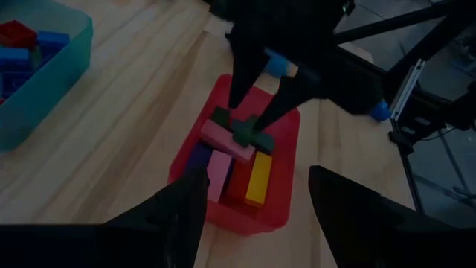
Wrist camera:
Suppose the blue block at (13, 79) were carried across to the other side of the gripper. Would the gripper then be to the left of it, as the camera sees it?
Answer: yes
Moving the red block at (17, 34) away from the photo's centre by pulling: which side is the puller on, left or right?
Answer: left
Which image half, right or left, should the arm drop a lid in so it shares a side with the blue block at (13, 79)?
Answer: left
